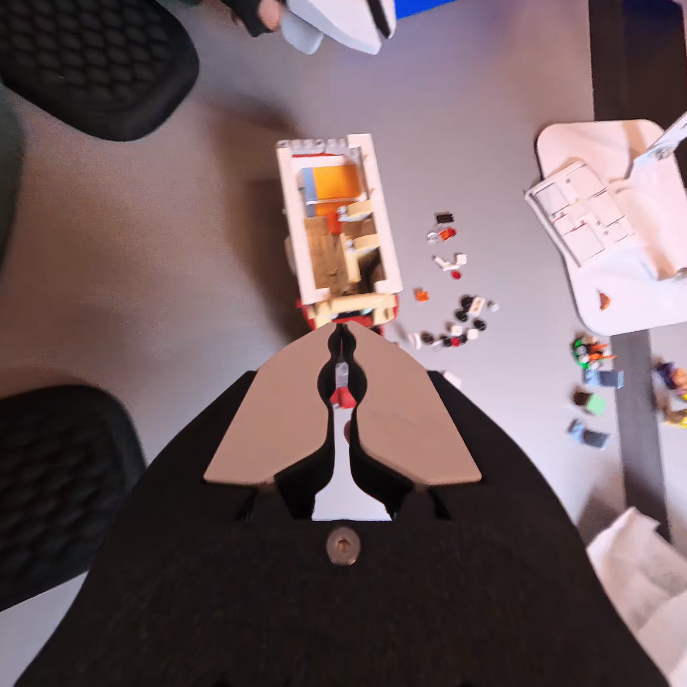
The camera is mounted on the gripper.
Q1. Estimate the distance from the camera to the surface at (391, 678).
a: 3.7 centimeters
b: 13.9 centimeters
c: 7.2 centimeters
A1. a

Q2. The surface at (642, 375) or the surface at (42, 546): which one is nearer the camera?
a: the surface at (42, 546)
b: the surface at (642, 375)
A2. a

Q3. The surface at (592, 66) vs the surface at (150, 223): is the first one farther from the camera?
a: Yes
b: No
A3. a

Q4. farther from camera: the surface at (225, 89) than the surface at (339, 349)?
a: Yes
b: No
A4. a

